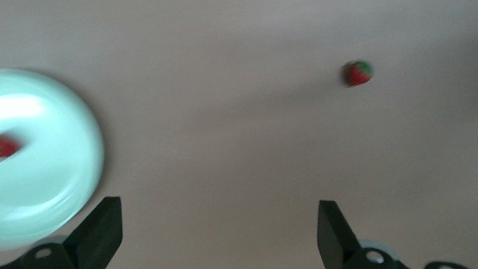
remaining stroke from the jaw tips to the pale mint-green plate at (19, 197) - 221 millimeters
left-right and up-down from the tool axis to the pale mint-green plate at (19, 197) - Left 253 millimeters and down 81 millimeters
